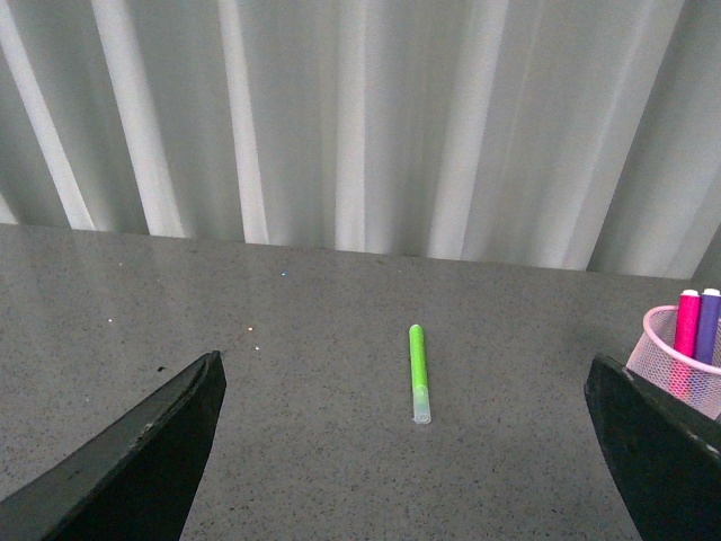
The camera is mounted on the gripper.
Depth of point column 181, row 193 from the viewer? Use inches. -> 26.7 inches
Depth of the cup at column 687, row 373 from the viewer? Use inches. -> 14.8 inches
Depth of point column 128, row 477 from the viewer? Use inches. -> 2.6 inches
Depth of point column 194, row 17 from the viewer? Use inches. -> 22.0 inches
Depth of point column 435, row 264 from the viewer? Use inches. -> 26.8 inches
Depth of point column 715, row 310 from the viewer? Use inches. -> 16.1 inches
